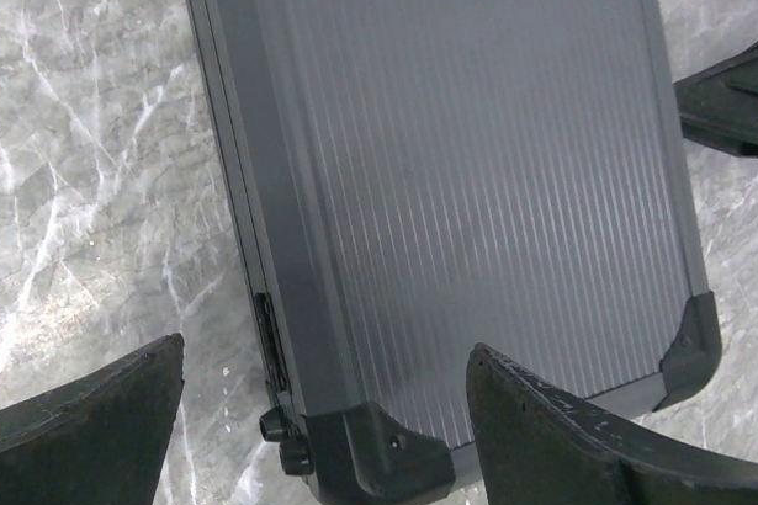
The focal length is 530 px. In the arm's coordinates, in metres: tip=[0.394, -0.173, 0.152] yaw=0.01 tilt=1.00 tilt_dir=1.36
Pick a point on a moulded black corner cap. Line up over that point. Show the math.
Moulded black corner cap: pixel (379, 462)
Going straight down, the gripper lands at: (290, 345)
Offset right in the image ≈ 0.034 m
Offset up in the image ≈ -0.042 m
Image right, in the arm's axes = (cos(yaw), sin(yaw)) = (cos(0.01), sin(0.01)) = (1.000, 0.010)
Image up, in the arm's axes = (-sin(yaw), cos(yaw)) = (-0.010, 1.000)
Move = offset right × image right + offset up × image up = 0.034 × (1.000, 0.010) + (-0.042) × (-0.010, 1.000) = (0.034, -0.042) m
Goal = tip + move = (0.394, -0.173) + (0.034, -0.042) = (0.428, -0.215) m
Length of the move = √(0.034² + (-0.042)²) = 0.054 m
Lined up already (within 0.02 m)? 0.054 ≥ 0.02, so no
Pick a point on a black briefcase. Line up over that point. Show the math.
Black briefcase: pixel (477, 174)
Going straight down, the gripper lands at: (290, 345)
Offset right in the image ≈ 0.073 m
Offset up in the image ≈ 0.067 m
Image right, in the arm's axes = (cos(yaw), sin(yaw)) = (cos(0.01), sin(0.01)) = (1.000, 0.010)
Image up, in the arm's axes = (-sin(yaw), cos(yaw)) = (-0.010, 1.000)
Move = offset right × image right + offset up × image up = 0.073 × (1.000, 0.010) + 0.067 × (-0.010, 1.000) = (0.072, 0.068) m
Goal = tip + move = (0.394, -0.173) + (0.072, 0.068) = (0.466, -0.105) m
Length of the move = √(0.072² + 0.068²) = 0.099 m
Lined up already (within 0.02 m)? 0.099 ≥ 0.02, so no
